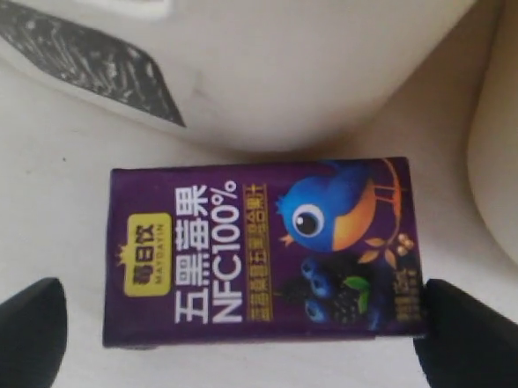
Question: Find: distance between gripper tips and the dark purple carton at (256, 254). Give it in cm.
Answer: 1.6 centimeters

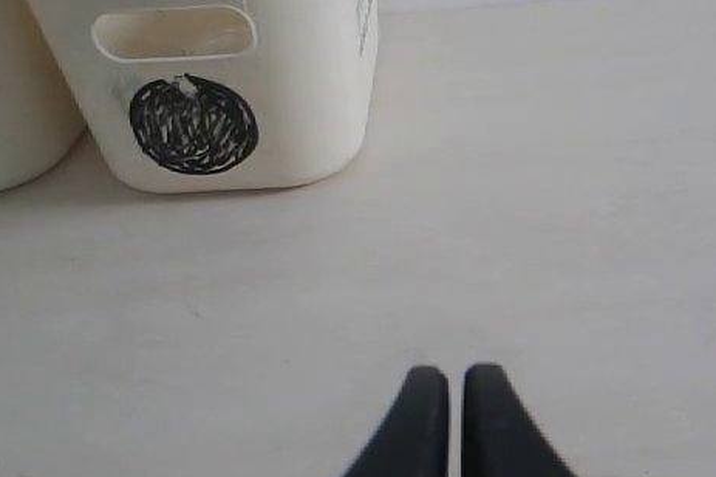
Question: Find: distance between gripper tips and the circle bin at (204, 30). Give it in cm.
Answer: 43.2 centimeters

